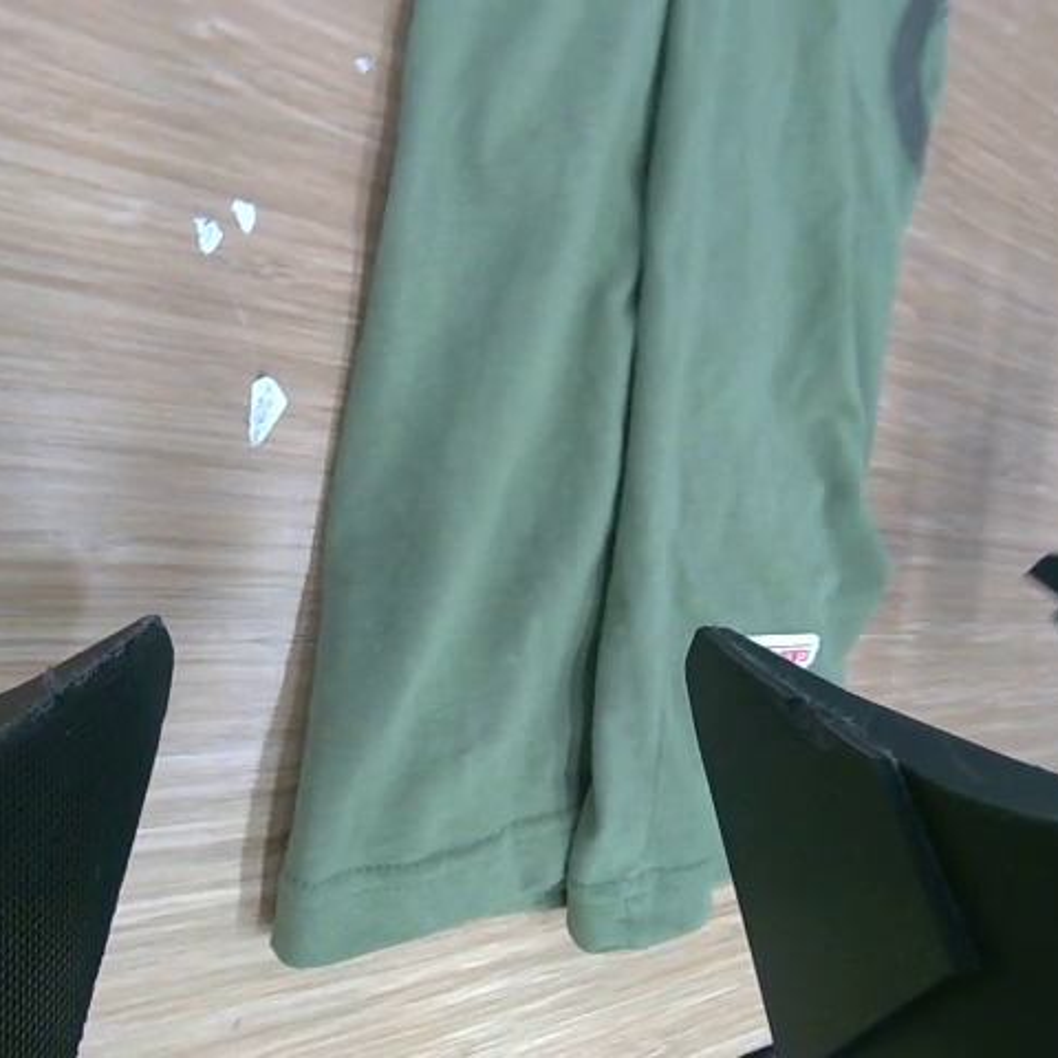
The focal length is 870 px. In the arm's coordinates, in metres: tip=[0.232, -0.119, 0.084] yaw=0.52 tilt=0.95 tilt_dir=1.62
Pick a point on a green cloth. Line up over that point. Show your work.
Green cloth: at (602, 452)
Where the gripper would land: (272, 591)
Offset right in the image ≈ 0.095 m
Offset up in the image ≈ 0.035 m
Image right, in the arm's axes = (cos(yaw), sin(yaw)) = (cos(0.52), sin(0.52)) = (0.868, 0.497)
Image up, in the arm's axes = (-sin(yaw), cos(yaw)) = (-0.497, 0.868)
Move = offset right × image right + offset up × image up = 0.095 × (0.868, 0.497) + 0.035 × (-0.497, 0.868) = (0.065, 0.078) m
Target = tip + move = (0.232, -0.119) + (0.065, 0.078) = (0.297, -0.041) m
Distance to move = √(0.065² + 0.078²) = 0.102 m
Lined up already (within 0.02 m)? 0.102 ≥ 0.02, so no
